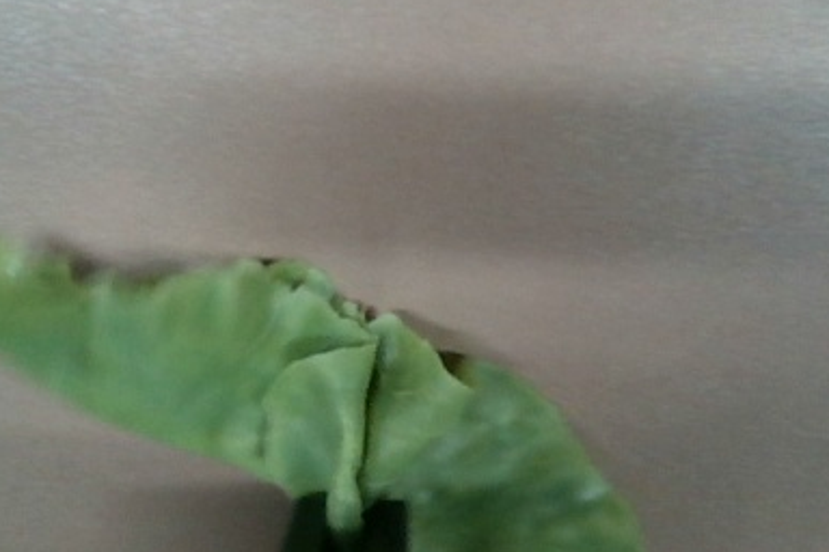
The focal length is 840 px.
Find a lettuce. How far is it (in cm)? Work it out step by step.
Position in the image: (245, 363)
Edge pixels: (279, 483), (370, 317)
Span in the image = √((370 − 279)² + (483 − 317)²) = 189 px
Real span ≈ 3.5 cm
Depth = focal length × real span / span in the image = 840 × 3.5 / 189 = 15.6 cm
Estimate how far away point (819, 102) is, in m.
0.149
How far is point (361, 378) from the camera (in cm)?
14.7
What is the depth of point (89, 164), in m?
0.148
